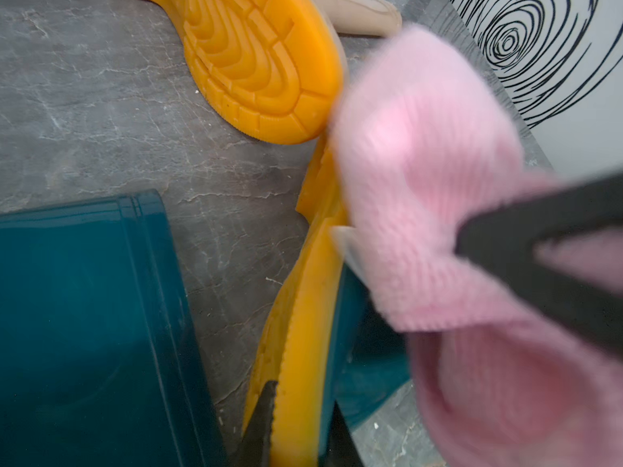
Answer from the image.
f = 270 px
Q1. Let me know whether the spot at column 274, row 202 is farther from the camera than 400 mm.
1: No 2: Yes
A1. 1

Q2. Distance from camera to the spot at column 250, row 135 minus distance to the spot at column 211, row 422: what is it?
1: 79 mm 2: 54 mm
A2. 1

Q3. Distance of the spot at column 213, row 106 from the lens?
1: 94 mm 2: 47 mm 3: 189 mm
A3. 3

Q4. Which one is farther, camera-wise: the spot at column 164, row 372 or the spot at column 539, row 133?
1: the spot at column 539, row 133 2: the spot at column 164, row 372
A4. 1

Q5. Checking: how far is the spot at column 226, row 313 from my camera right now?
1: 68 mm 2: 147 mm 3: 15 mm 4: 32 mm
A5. 2

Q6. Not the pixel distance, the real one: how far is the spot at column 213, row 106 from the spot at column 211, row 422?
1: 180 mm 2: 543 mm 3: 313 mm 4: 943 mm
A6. 1

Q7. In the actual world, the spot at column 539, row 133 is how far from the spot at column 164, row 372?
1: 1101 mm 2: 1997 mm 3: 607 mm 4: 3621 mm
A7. 3

